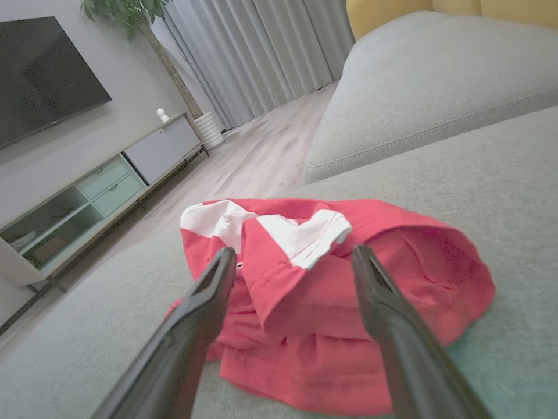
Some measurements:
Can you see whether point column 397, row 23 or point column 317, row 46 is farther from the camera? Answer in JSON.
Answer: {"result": "point column 317, row 46"}
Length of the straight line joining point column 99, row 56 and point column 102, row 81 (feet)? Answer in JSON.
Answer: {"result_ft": 0.8}
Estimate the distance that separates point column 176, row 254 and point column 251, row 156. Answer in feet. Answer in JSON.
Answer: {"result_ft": 6.4}
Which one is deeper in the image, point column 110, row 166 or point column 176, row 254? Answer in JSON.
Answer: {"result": "point column 110, row 166"}
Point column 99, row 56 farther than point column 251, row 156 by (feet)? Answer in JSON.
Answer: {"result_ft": 1.4}
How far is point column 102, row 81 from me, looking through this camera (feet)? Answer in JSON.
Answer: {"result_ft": 8.7}
